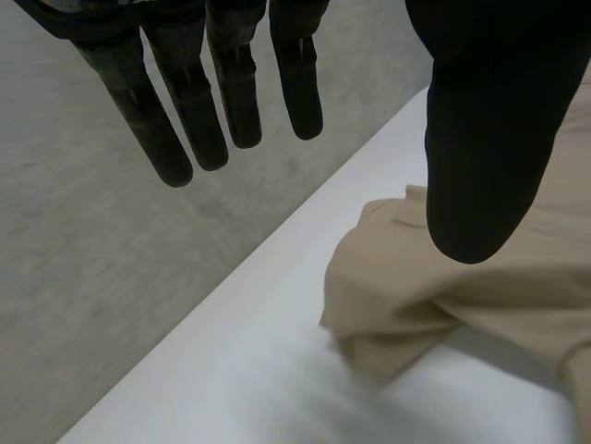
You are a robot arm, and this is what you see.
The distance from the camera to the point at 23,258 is 493 millimetres.
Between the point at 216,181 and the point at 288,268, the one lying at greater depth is the point at 216,181.
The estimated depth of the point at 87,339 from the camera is 531 millimetres.
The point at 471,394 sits 236 millimetres from the camera.
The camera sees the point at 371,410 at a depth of 262 millimetres.
